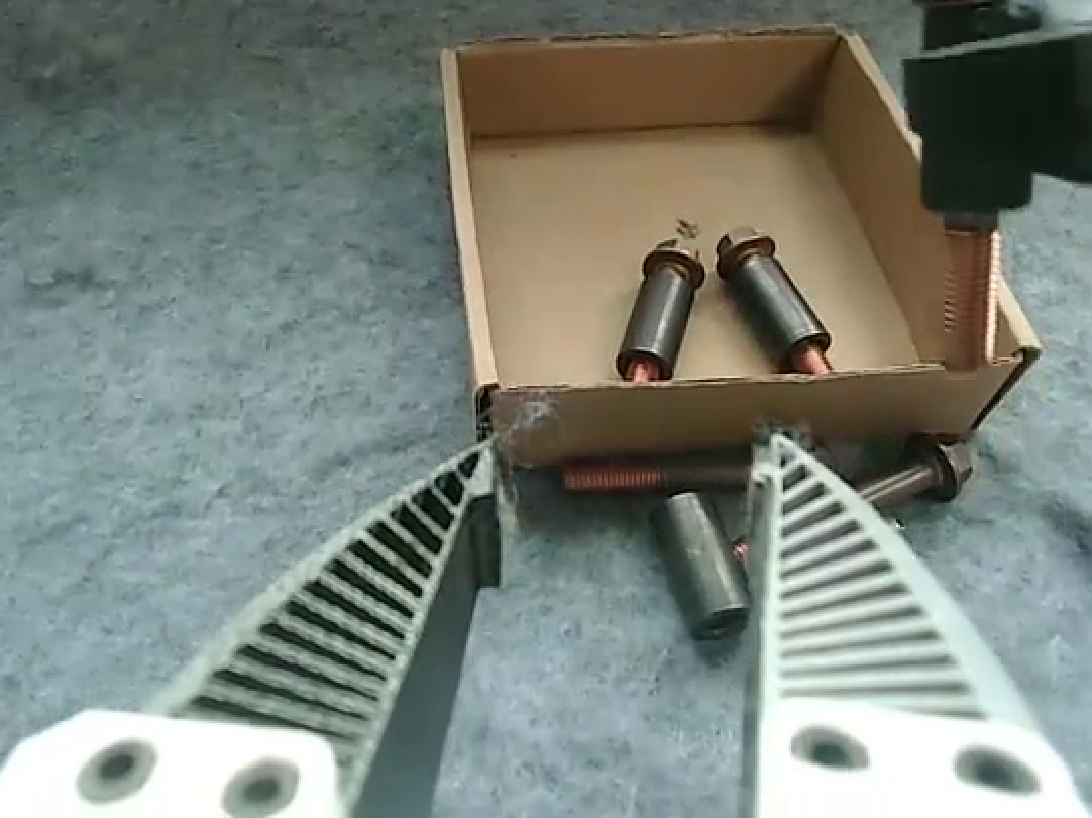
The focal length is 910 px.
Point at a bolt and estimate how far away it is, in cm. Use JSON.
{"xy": [751, 271], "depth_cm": 29.2}
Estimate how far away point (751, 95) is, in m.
0.355
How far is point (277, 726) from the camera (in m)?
0.081
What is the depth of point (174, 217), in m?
0.324
